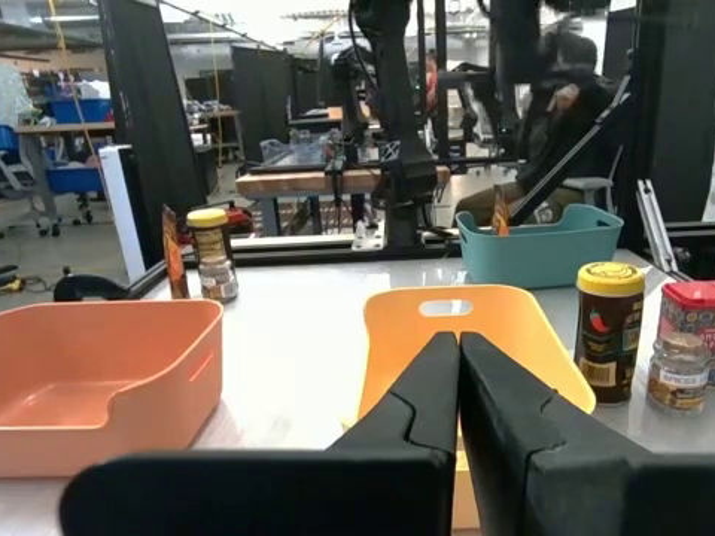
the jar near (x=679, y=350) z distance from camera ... 36.0 centimetres
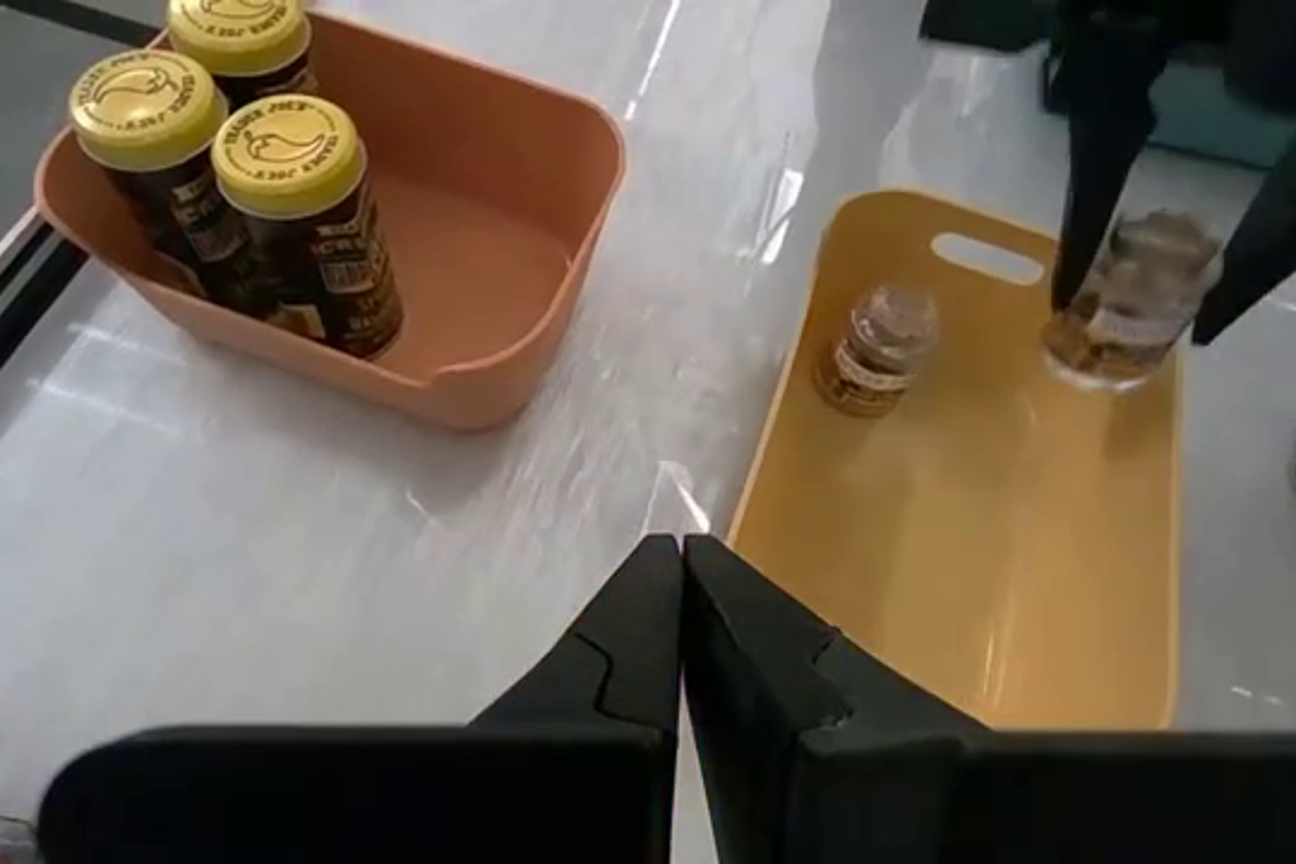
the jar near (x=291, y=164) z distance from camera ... 25.8 centimetres
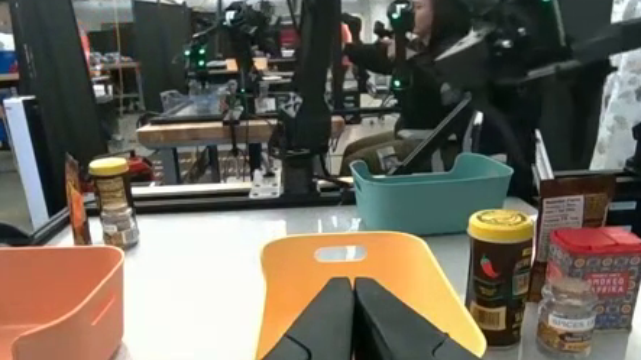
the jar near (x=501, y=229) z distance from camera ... 35.8 centimetres
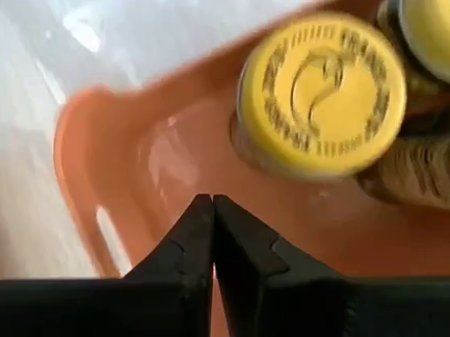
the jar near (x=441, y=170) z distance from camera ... 11.9 centimetres
